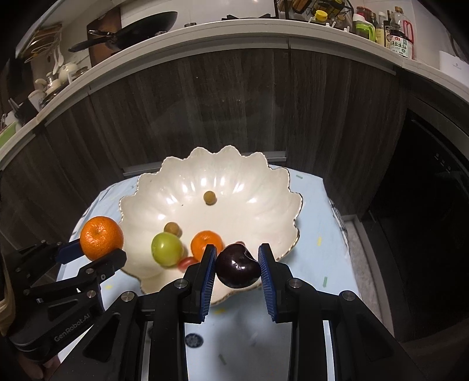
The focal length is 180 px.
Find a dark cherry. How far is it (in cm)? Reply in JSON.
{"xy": [236, 269], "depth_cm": 10.0}
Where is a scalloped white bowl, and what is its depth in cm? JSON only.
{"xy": [256, 209], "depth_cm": 30.3}
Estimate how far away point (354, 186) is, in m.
0.61
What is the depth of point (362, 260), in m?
0.66
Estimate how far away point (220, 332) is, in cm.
18.1
